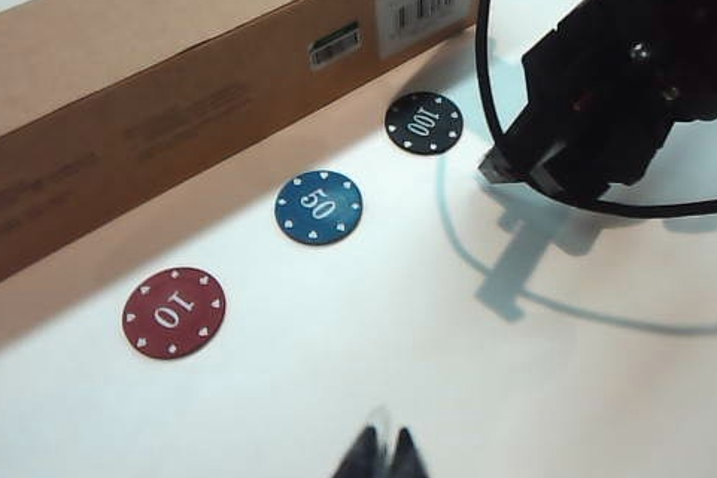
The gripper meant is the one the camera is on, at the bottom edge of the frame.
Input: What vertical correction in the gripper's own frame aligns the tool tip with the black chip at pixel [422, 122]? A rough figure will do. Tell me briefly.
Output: Go 6 centimetres down.
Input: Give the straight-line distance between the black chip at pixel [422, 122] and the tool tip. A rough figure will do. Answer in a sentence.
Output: The gap between the jaw tips and the black chip at pixel [422, 122] is about 25 centimetres.
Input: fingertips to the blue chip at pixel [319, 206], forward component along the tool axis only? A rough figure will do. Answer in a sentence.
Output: Depth-wise, along the approach, the blue chip at pixel [319, 206] lies in front of the fingers by 19 centimetres.
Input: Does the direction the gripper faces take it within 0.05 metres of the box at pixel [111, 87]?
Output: No
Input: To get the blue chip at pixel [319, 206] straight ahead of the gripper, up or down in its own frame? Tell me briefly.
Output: Shift down.
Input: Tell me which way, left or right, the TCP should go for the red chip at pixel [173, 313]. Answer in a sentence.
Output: In the photo, the red chip at pixel [173, 313] is found to the left of the gripper.
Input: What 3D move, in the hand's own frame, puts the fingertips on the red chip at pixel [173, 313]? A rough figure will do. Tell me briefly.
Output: Shift 10 centimetres left, 10 centimetres down and 15 centimetres forward.
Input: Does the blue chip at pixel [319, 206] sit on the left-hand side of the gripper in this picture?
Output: Yes
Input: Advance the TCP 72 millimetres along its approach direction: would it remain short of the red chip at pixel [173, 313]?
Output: Yes
